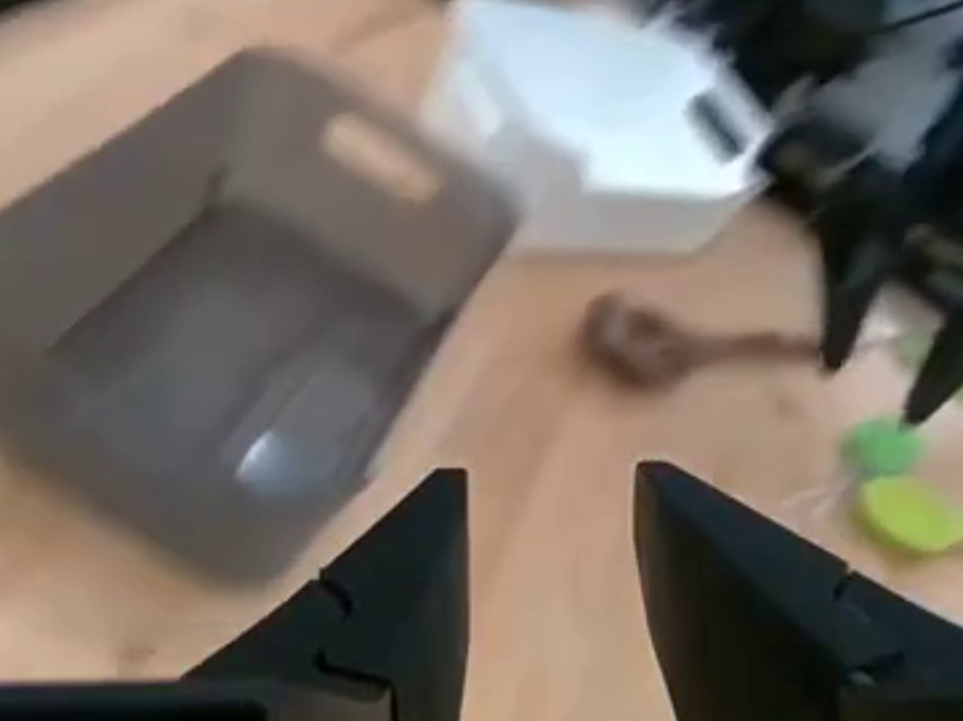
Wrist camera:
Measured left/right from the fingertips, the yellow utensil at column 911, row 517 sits 23.0 centimeters to the right.
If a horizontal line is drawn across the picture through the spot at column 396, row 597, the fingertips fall above it.
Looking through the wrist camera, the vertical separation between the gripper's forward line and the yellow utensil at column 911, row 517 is 19.1 centimeters down.
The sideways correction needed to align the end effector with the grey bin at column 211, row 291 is 12.2 centimeters to the left.
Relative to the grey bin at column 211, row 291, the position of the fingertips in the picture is lower.
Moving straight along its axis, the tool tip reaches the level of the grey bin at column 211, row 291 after 26.5 centimeters.
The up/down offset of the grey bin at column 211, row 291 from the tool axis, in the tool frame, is 5.1 centimeters down.
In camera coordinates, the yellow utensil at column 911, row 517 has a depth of 46.4 centimeters.
